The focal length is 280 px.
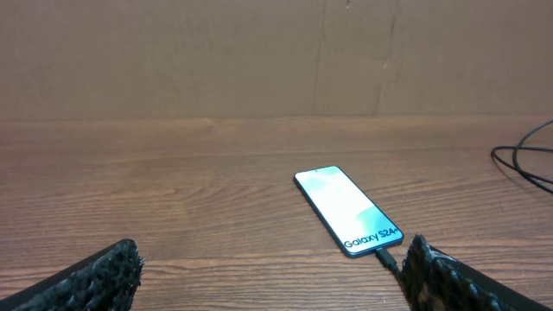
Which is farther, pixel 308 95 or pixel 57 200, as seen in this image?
pixel 308 95

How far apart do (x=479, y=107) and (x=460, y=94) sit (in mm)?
69

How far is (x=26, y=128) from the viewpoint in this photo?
1.793 ft

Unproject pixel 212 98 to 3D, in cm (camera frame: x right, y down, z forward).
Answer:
(-13.4, -12.0, 58.6)

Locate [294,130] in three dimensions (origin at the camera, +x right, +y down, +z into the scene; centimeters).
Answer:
(3.4, -5.1, 56.0)

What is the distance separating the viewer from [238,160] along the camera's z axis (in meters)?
0.461

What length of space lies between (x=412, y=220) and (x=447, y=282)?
301mm

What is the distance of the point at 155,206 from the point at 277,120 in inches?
12.59

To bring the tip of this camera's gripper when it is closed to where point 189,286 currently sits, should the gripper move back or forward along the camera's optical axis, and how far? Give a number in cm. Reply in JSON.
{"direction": "forward", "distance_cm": 16.8}

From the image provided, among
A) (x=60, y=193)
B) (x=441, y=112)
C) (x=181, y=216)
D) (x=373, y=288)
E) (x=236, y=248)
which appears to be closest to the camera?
(x=373, y=288)

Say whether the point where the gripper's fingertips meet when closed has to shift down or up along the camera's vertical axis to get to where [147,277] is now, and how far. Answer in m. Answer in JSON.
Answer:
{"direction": "down", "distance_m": 0.084}

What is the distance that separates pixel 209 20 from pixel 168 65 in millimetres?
119

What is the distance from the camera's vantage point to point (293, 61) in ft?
1.842

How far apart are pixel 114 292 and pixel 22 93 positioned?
66.7cm

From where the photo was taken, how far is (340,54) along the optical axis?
56.3cm

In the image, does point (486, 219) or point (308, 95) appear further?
point (308, 95)

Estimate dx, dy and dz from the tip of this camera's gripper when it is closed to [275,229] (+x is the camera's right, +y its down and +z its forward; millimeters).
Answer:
(-1, 52, 235)

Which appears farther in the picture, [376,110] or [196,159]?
[376,110]

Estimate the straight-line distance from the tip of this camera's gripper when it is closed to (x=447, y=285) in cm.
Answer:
5.1

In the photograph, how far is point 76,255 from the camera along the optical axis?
291 millimetres

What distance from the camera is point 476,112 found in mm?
655

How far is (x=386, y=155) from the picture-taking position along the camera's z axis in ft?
1.592

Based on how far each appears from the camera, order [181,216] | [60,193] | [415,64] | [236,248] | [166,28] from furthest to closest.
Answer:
1. [415,64]
2. [166,28]
3. [60,193]
4. [181,216]
5. [236,248]

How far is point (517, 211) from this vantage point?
14.41 inches

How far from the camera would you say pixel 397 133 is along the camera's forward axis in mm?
557

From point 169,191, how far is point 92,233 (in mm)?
102

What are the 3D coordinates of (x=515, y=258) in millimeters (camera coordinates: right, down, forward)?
(257, 111, 300)
